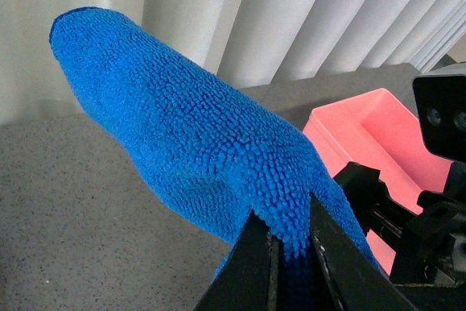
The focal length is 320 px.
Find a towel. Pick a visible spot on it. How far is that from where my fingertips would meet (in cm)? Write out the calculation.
Where the fingertips would meet: at (281, 195), depth ≈ 10.2 cm
Towel: at (181, 131), depth ≈ 10.2 cm
Ahead = object depth − fingertip depth = 10.2 − 10.2 = 0.0 cm
Right of the fingertips ≈ -3.2 cm
Down from the fingertips ≈ -2.0 cm
Total distance = √(ahead² + right² + down²) = √(0.0² + (-3.2)² + (-2.0)²) = 3.8 cm
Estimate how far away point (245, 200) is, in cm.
8.4
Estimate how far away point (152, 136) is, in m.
0.11
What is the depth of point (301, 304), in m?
0.07
